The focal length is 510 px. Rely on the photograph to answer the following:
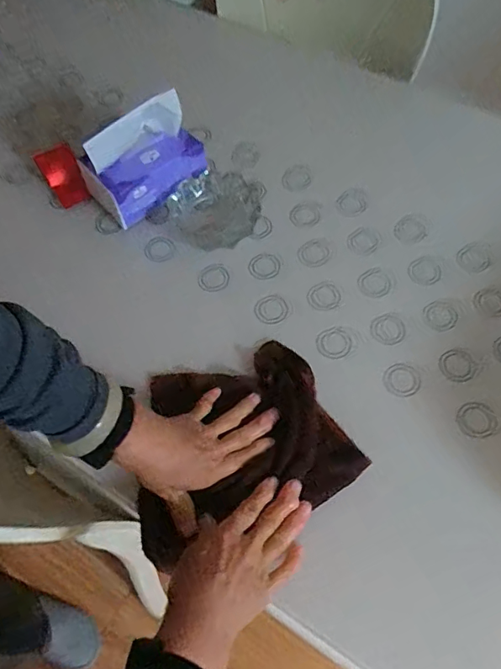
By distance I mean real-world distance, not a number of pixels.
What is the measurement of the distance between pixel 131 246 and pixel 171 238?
0.198ft

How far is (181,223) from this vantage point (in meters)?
0.750

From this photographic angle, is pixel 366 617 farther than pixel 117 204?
No

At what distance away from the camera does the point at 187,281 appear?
0.711 m

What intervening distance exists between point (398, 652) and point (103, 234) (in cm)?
66.0

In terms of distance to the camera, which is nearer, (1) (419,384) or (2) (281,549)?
(2) (281,549)

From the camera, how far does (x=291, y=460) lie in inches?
22.35

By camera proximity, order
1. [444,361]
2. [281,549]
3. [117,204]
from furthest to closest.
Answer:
[117,204] → [444,361] → [281,549]

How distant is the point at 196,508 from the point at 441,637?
296 mm

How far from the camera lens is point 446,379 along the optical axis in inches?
24.45

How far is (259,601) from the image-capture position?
478 mm

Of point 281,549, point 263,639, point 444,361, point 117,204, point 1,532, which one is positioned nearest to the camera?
point 1,532

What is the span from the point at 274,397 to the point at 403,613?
28.0 centimetres

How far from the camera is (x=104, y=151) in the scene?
70.5 cm

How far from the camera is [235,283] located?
0.713 meters

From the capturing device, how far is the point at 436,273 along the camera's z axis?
70.3 cm

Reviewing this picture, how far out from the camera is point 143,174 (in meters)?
0.730

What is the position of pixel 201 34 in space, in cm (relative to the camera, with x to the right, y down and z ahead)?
(-10.6, -64.2, 112.1)

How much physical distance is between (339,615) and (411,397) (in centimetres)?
26.7

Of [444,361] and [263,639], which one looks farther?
[263,639]

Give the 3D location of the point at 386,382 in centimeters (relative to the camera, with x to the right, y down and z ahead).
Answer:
(16.7, 5.9, 62.7)

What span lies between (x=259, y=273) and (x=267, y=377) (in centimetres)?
16.9

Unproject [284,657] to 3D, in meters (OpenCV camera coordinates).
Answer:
(0.071, 0.672, 1.042)
